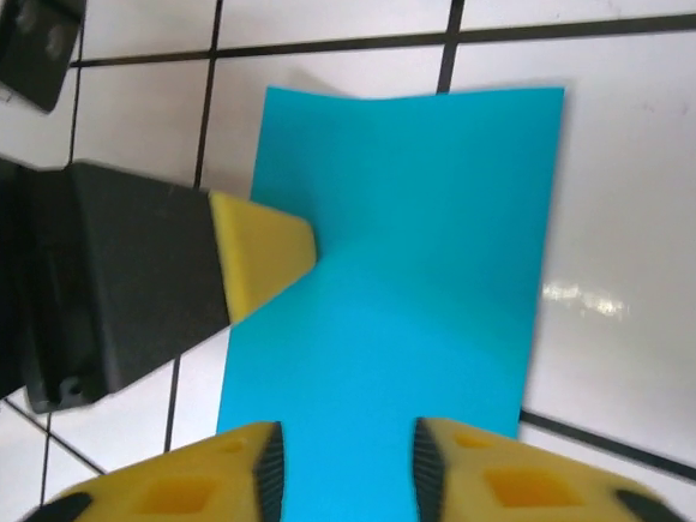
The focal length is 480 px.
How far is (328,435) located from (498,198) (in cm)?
9.4

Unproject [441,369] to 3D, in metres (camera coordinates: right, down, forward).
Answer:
(0.027, 0.032, 0.138)

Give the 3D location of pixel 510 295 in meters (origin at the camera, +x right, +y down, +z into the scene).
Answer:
(0.044, 0.009, 0.128)

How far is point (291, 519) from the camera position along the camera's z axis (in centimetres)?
16.8

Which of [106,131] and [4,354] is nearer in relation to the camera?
[4,354]

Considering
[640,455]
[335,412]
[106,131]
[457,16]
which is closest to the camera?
[640,455]

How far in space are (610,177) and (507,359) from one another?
5.3 centimetres

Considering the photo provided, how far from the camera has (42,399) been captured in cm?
11.8

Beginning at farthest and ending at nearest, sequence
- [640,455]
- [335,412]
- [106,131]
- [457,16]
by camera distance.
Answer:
[106,131], [335,412], [457,16], [640,455]

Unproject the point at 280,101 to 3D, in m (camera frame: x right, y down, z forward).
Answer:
(-0.024, -0.057, 0.169)

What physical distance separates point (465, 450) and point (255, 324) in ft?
0.375

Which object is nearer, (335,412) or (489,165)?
(489,165)

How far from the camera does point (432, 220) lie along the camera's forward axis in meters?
0.139

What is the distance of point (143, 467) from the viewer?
0.229 feet

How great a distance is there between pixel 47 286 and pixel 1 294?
10mm

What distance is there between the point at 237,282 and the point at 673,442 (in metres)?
0.111

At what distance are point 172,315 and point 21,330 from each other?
0.038 metres

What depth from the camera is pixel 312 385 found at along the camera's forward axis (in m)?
0.163

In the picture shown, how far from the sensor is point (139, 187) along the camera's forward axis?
116 mm

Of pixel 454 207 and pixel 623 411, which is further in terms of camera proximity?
pixel 454 207

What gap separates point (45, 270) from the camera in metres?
0.119

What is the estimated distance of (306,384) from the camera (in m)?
0.164

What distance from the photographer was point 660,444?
110 mm
